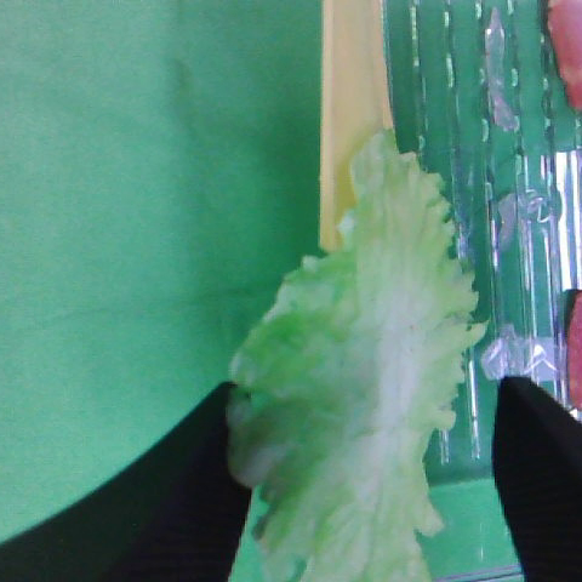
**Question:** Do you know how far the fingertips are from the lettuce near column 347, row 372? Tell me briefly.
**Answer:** The separation between the fingertips and the lettuce near column 347, row 372 measures 1.2 centimetres.

